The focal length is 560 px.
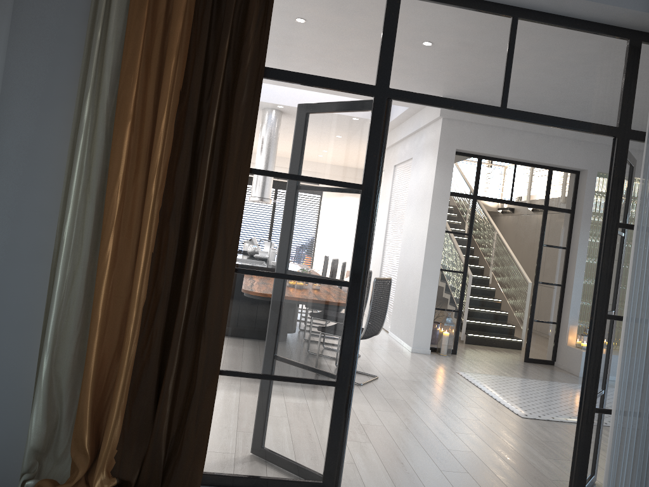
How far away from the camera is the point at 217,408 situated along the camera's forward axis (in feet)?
9.37

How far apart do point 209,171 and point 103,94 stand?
0.58 m

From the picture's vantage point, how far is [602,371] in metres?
3.12

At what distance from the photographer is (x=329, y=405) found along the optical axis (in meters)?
2.93

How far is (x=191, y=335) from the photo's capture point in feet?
8.21

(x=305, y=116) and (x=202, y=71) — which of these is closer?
(x=202, y=71)

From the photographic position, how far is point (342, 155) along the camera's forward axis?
2.93 metres

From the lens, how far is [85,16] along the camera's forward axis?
256 cm

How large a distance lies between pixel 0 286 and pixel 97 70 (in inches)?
41.9

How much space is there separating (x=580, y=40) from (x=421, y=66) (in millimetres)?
919

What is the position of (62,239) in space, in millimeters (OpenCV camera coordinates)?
(-1131, 46, 2425)

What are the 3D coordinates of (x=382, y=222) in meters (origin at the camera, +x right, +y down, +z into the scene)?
(1.02, -0.10, 9.91)

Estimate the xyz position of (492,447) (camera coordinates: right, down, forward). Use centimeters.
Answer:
(120, 156, 401)

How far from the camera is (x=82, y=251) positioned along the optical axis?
2.48 meters

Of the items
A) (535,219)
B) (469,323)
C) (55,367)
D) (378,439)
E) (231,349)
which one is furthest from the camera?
(535,219)

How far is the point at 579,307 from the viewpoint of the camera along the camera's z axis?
298 inches

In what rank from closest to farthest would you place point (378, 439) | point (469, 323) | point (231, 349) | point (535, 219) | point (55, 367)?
point (55, 367)
point (231, 349)
point (378, 439)
point (469, 323)
point (535, 219)

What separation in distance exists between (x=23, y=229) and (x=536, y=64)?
107 inches

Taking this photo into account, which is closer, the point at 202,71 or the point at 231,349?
the point at 202,71

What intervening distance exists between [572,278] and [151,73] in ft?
22.0

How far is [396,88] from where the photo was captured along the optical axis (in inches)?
117

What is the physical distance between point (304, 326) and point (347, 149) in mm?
947
